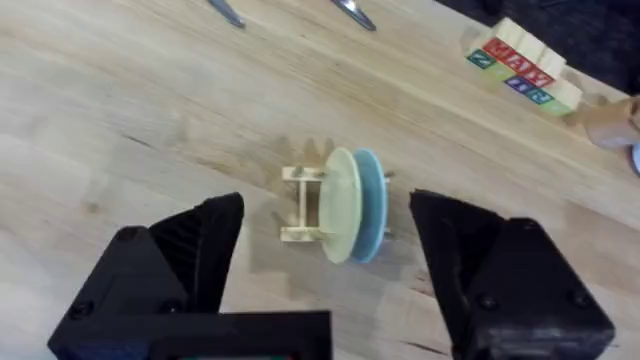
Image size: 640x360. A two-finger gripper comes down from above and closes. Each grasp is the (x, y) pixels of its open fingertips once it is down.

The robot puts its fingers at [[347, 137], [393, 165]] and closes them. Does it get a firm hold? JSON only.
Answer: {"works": false, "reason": "misses"}

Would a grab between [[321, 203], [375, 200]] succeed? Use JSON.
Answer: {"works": true}

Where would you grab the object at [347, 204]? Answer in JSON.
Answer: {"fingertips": [[275, 232], [361, 228]]}

